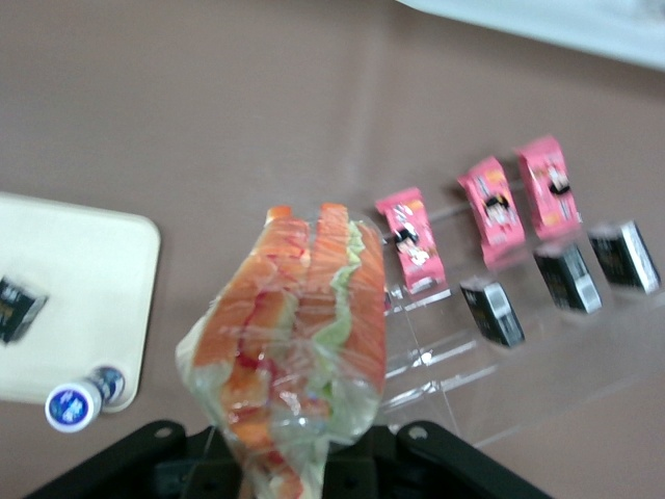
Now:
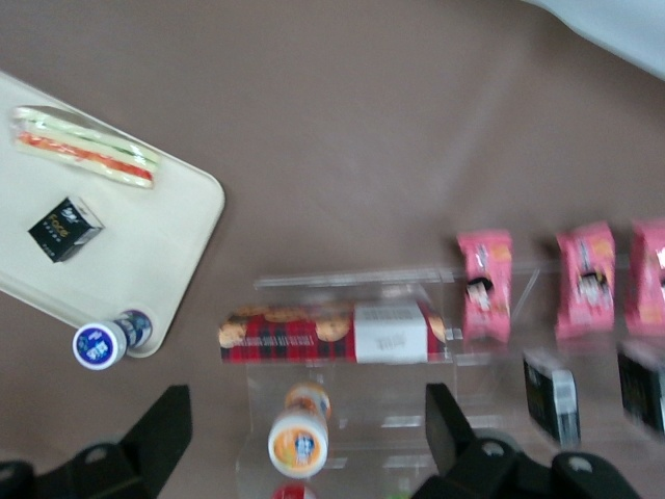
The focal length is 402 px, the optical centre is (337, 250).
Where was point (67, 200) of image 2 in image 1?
[3, 280]
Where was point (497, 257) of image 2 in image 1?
[413, 211]
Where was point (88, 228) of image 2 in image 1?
[32, 302]
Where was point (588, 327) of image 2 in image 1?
[506, 244]
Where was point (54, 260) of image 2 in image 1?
[6, 342]
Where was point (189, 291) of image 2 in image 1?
[150, 331]
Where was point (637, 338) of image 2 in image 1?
[547, 241]
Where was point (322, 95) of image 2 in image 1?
[221, 118]
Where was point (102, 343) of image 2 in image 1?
[75, 401]
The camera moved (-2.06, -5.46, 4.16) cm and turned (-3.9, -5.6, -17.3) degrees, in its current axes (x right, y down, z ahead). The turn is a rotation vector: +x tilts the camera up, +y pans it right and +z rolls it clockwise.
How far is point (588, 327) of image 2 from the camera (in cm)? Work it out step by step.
In image 1: (506, 244)
Lens distortion: small
With the camera's turn undone = (506, 244) rotated by (3.9, 5.6, 17.3) degrees = (552, 275)
Disparity in y = 275 − 327 = -52 px
Pixels from centre = 275 − 250 = 25 px
Depth = (focal length × move down − pixels from centre × move ahead) ÷ disparity = (402 × (-5.46) − 25 × 4.16) ÷ (-52) = (-2194.92 − 104) ÷ (-52) = -2298.92 ÷ (-52) = 44.2 cm
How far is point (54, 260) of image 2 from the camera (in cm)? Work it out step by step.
In image 1: (6, 342)
Lens distortion: small
With the camera's turn undone = (6, 342) rotated by (3.9, 5.6, 17.3) degrees = (61, 220)
Disparity in y = 220 − 260 = -40 px
Pixels from centre = 220 − 250 = -30 px
Depth = (focal length × move down − pixels from centre × move ahead) ÷ disparity = (402 × (-5.46) − (-30) × 4.16) ÷ (-40) = (-2194.92 − (-124.8)) ÷ (-40) = -2070.12 ÷ (-40) = 51.8 cm
